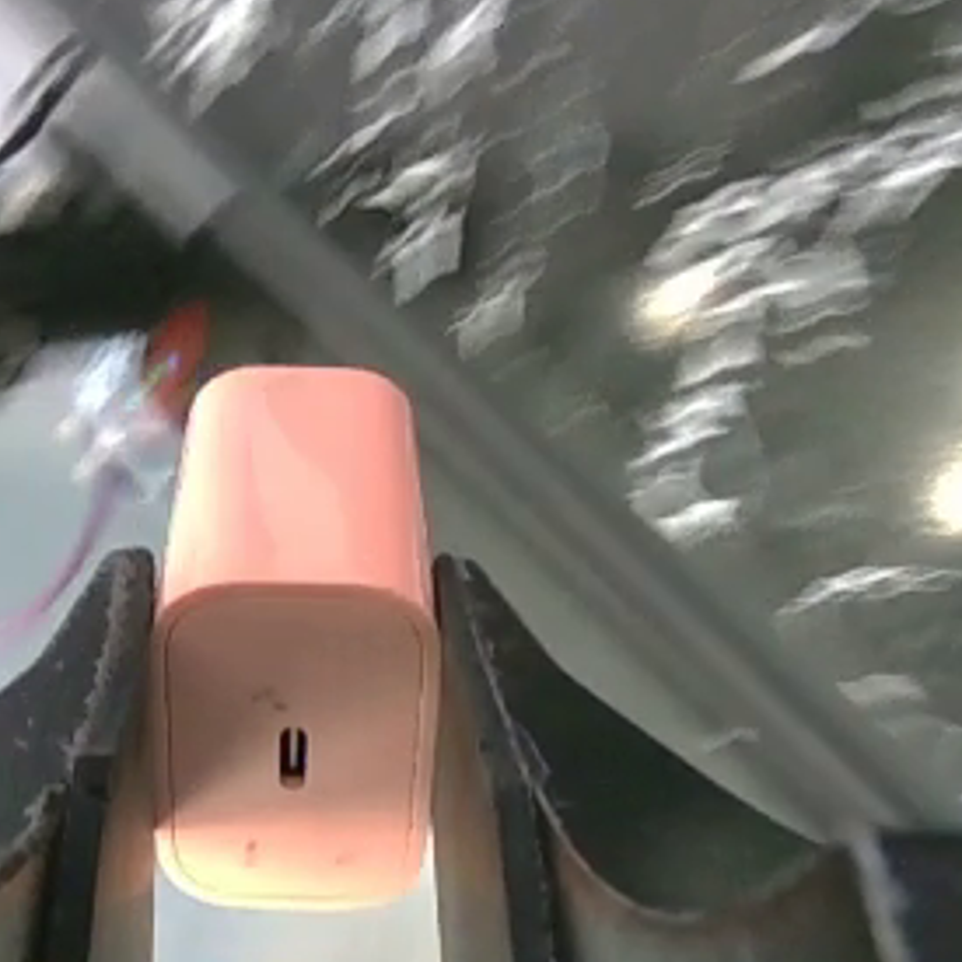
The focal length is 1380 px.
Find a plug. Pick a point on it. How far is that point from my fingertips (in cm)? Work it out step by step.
Where the fingertips would meet: pixel (305, 585), depth ≈ 14.9 cm
Plug: pixel (295, 673), depth ≈ 12.1 cm
Ahead = object depth - fingertip depth = 12.1 - 14.9 = -2.8 cm
Right of the fingertips ≈ -0.1 cm
Down from the fingertips ≈ 0.4 cm
Straight-line distance = √(ahead² + right² + down²) = √((-2.8)² + (-0.1)² + 0.4²) = 2.8 cm
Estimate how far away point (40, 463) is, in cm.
72.2
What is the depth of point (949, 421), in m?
0.302
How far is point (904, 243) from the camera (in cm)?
30.6
